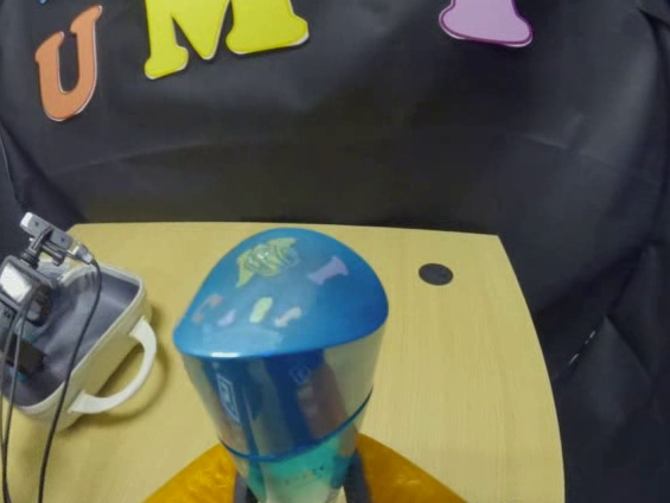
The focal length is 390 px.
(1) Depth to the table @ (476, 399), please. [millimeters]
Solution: 387 mm.
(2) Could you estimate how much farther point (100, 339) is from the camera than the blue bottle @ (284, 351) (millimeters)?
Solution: 344 mm.
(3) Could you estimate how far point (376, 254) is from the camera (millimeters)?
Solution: 660 mm.
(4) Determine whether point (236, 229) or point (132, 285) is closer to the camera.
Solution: Point (132, 285).
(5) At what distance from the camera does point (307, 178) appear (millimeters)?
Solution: 735 mm.
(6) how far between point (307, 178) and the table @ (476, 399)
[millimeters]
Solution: 531 mm.
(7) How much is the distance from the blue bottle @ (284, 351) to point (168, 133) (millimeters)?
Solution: 805 mm.
